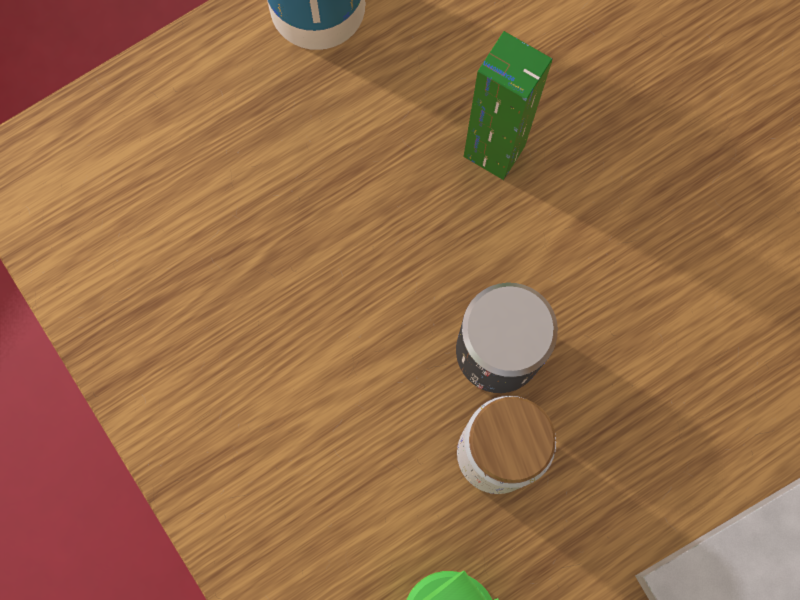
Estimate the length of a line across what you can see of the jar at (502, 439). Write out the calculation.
True size ≈ 6.4 cm
Edge pixels: (485, 404), (525, 484)
Size in the image = sqrt((525 - 485)^2 + (484 - 404)^2) = 89 px
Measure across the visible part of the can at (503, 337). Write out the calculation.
True size ≈ 7.2 cm
Edge pixels: (463, 317), (547, 359)
Size in the image = sqrt((547 - 463)^2 + (359 - 317)^2) = 94 px
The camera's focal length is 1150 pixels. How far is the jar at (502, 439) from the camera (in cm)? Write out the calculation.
Depth = focal length * true size / size in the image = 1150 * 6.4 / 89 = 82.7 cm
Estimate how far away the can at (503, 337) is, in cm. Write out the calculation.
Depth = focal length * true size / size in the image = 1150 * 7.2 / 94 = 88.1 cm
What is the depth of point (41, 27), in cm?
181.8
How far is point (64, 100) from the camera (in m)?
1.038
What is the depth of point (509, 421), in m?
0.834
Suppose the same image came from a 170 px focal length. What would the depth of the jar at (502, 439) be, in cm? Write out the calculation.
Depth = focal length * true size / size in the image = 170 * 6.4 / 89 = 12.2 cm
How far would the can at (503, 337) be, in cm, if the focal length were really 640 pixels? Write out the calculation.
Depth = focal length * true size / size in the image = 640 * 7.2 / 94 = 49.0 cm
